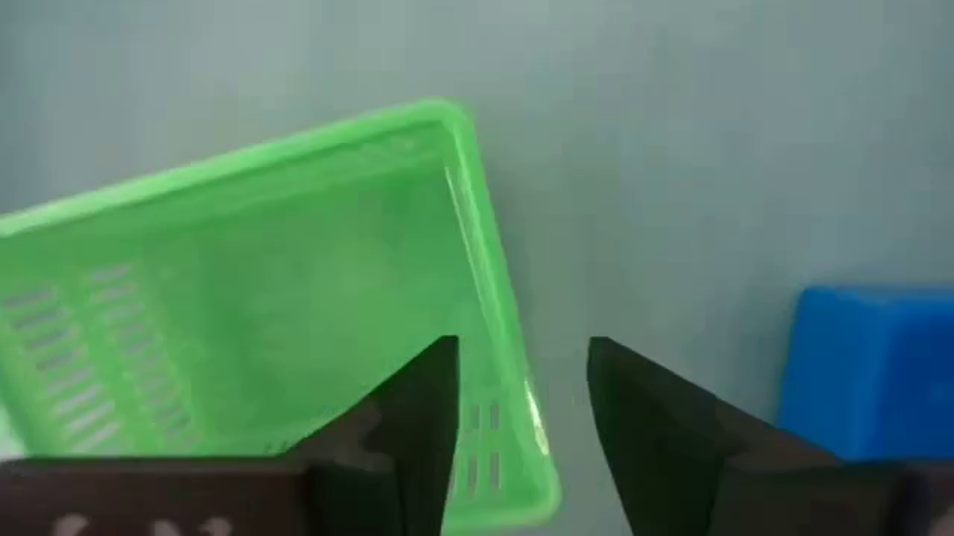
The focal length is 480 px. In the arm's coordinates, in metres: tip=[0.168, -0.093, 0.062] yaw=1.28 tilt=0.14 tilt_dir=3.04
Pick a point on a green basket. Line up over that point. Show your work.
Green basket: pixel (227, 289)
Spot straight below the gripper: (514, 282)
Offset right in the image ≈ -0.109 m
Offset up in the image ≈ -0.001 m
Image right, in the arm's axes = (cos(yaw), sin(yaw)) = (cos(1.28), sin(1.28)) = (0.287, 0.958)
Image up, in the arm's axes = (-sin(yaw), cos(yaw)) = (-0.958, 0.287)
Move = offset right × image right + offset up × image up = -0.109 × (0.287, 0.958) + (-0.001) × (-0.958, 0.287) = (-0.030, -0.105) m
Target = tip + move = (0.168, -0.093) + (-0.030, -0.105) = (0.138, -0.198) m
Distance to move = √((-0.030)² + (-0.105)²) = 0.109 m
Already lined up (within 0.02 m)? 0.109 ≥ 0.02, so no
